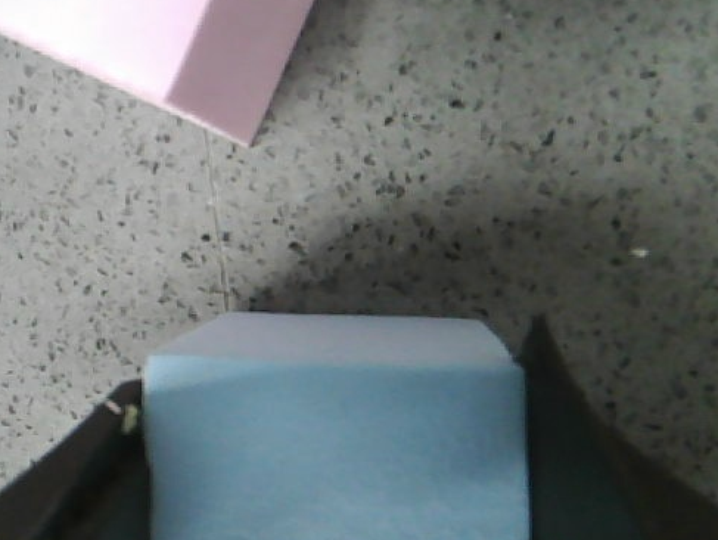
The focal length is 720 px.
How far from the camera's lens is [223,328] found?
0.466 ft

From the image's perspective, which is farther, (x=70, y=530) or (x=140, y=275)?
(x=140, y=275)

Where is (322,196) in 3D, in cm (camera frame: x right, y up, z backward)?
(-0.9, 1.7, -17.0)

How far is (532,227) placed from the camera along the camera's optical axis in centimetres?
16.6

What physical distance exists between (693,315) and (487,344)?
0.06 meters

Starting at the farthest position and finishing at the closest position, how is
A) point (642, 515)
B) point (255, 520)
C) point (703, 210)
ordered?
point (703, 210) > point (255, 520) > point (642, 515)

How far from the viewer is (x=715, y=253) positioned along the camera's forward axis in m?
0.16

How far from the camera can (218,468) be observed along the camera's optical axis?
0.11m

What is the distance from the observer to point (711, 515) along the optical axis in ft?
0.25

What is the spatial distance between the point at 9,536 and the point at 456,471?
0.06 m

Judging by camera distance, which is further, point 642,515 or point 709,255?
point 709,255

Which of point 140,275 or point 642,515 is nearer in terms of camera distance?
point 642,515

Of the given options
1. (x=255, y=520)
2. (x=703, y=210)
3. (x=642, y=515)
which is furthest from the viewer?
(x=703, y=210)

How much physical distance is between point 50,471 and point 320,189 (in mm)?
98

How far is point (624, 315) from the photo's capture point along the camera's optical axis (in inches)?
6.50

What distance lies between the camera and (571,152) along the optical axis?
0.541ft

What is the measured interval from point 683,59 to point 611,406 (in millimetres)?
77

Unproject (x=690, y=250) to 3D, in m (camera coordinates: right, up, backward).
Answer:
(0.072, 0.005, -0.163)

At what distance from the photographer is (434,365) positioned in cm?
10.8

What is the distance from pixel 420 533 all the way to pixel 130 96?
122 millimetres

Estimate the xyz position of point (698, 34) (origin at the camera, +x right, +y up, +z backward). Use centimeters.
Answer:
(7.4, 5.1, -16.2)

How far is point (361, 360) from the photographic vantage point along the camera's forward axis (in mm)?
109
